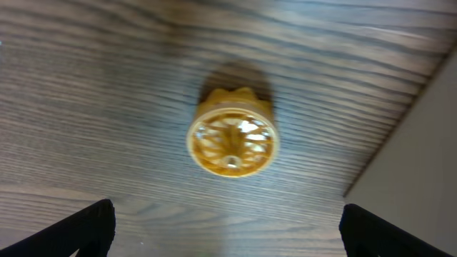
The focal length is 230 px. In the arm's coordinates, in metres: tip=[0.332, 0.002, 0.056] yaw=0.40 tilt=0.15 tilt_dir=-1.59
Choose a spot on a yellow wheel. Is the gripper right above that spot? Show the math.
Yellow wheel: at (232, 135)
Where the gripper would land: (231, 163)
Error right in the image ~ 0.000 m
Error up in the image ~ 0.010 m
Image right, in the arm's axes = (cos(yaw), sin(yaw)) = (cos(0.40), sin(0.40)) = (0.921, 0.389)
Image up, in the arm's axes = (-sin(yaw), cos(yaw)) = (-0.389, 0.921)
Move = error right * image right + error up * image up = 0.000 * (0.921, 0.389) + 0.010 * (-0.389, 0.921) = (-0.004, 0.009) m
Target = tip + move = (0.332, 0.002) + (-0.004, 0.009) = (0.328, 0.011) m
Distance to move = sqrt((-0.004)**2 + 0.009**2) = 0.010 m
Lined up (within 0.02 m)? 0.010 < 0.02, so yes
